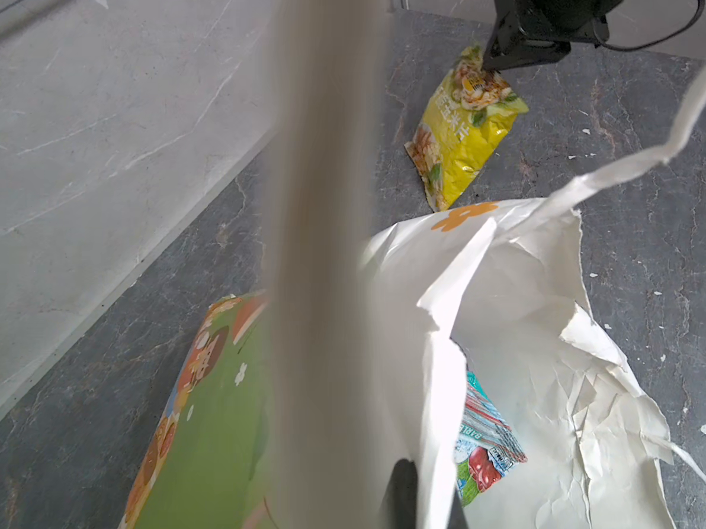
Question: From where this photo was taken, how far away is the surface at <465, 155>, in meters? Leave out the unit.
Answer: 0.391

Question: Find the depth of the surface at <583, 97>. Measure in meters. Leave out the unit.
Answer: 0.475

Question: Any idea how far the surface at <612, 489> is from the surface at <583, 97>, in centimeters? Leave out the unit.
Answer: 43.6

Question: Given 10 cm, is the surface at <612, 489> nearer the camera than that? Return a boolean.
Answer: false

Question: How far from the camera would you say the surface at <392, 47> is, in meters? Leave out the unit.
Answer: 0.635

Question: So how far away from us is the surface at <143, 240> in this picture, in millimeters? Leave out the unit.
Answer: 519

